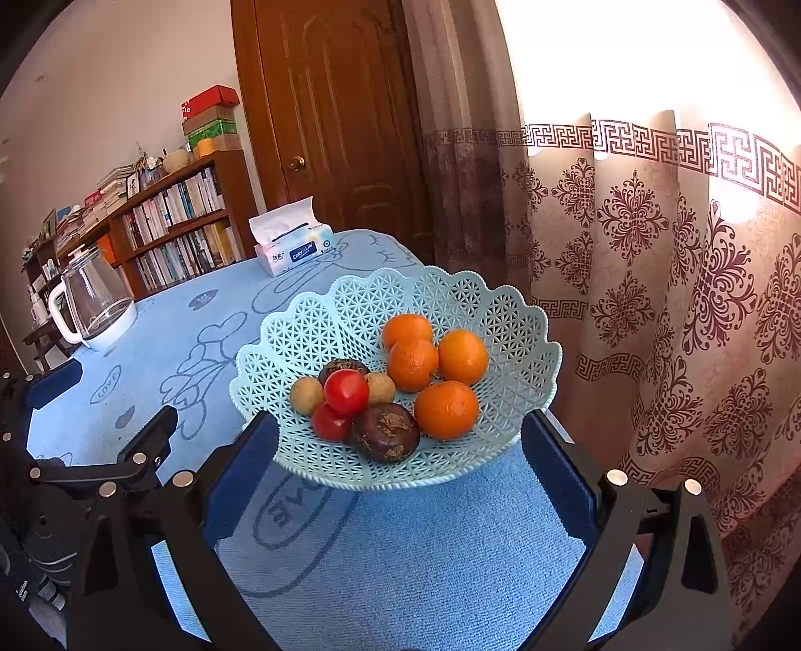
Q1. Which has the larger distance to the camera, the tan round fruit at column 307, row 389 or the mint lattice fruit basket?
A1. the mint lattice fruit basket

Q2. The red tomato at column 346, row 392 — how wide is it in reality in mm?
A2. about 27mm

Q3. Please report the distance between the lens and the red tomato at column 346, row 392. Use mm.
A3. about 173mm

Q4. Using depth, how far is the red tomato at column 346, row 392 from the mint lattice fruit basket at column 343, row 322 in mm?
A4. about 116mm

